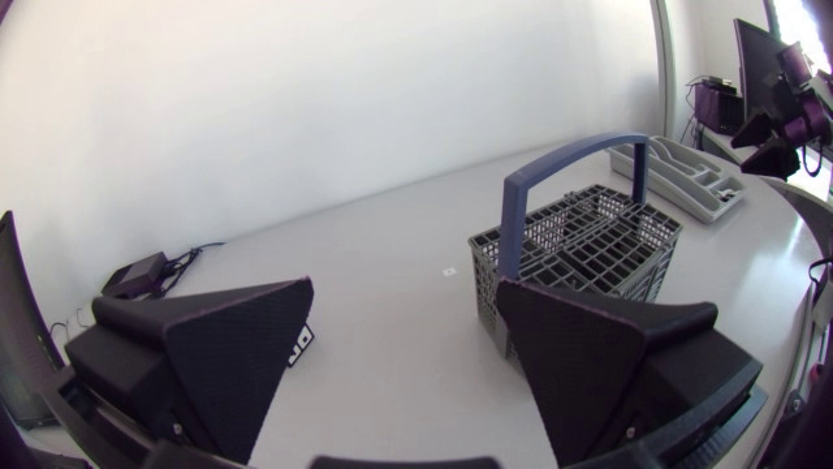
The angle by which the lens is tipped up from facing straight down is 58°.
